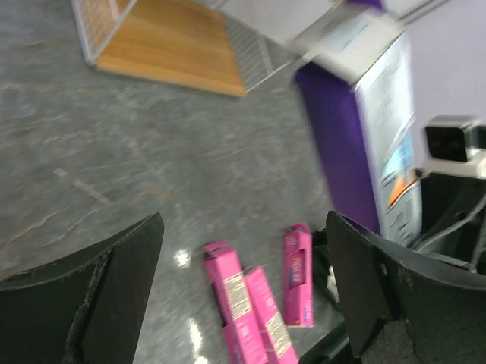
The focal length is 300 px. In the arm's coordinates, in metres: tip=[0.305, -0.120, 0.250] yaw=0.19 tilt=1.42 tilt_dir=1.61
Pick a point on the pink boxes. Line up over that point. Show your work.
Pink boxes: at (242, 311)
Spot straight below the gripper: (80, 278)
Gap right in the image ≈ 0.204 m
Gap up in the image ≈ -0.023 m
Image right, in the arm's axes = (cos(yaw), sin(yaw)) = (cos(0.19), sin(0.19)) = (0.982, 0.189)
Image up, in the arm's axes = (-sin(yaw), cos(yaw)) = (-0.189, 0.982)
Move = gap right × image right + gap up × image up = 0.204 × (0.982, 0.189) + (-0.023) × (-0.189, 0.982) = (0.205, 0.016) m
Goal = tip + move = (0.305, -0.120) + (0.205, 0.016) = (0.510, -0.104) m
Length of the move = √(0.205² + 0.016²) = 0.206 m
Lined up to begin with (within 0.02 m)? 0.206 ≥ 0.02, so no
